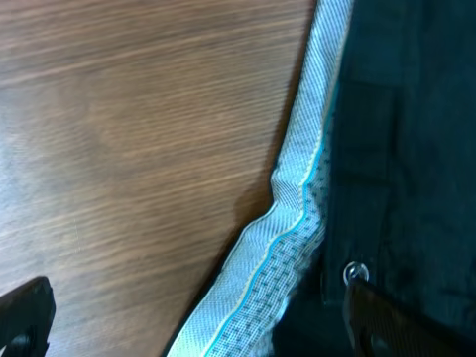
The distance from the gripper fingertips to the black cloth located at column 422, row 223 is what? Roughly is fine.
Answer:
16 centimeters
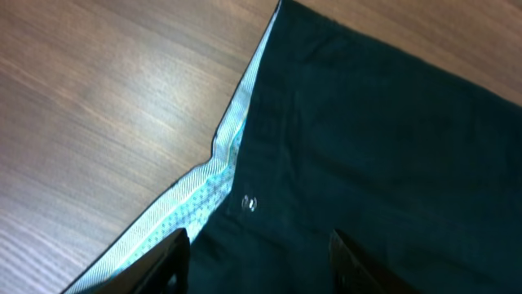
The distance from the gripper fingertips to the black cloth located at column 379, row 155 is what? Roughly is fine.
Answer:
25 centimeters
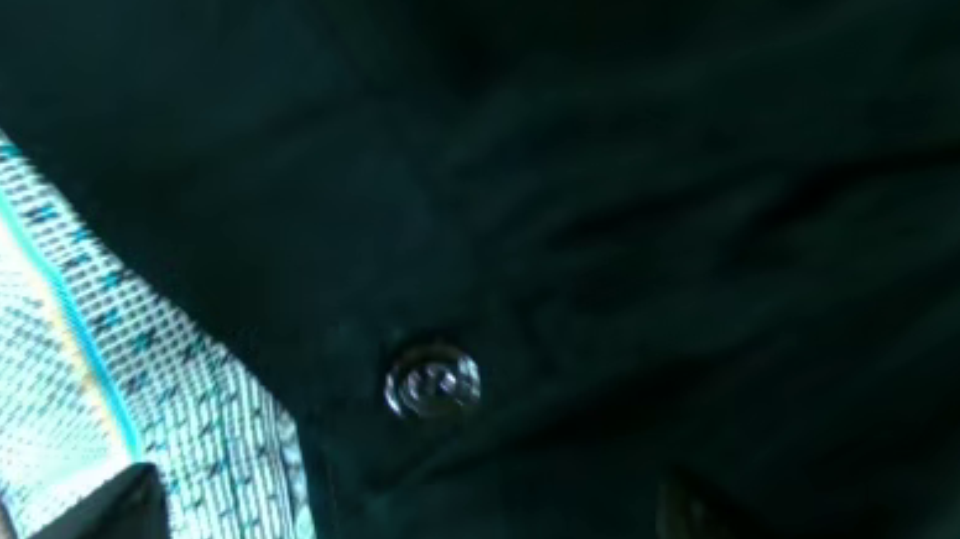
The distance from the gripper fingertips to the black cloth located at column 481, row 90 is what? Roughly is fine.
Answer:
6 centimeters
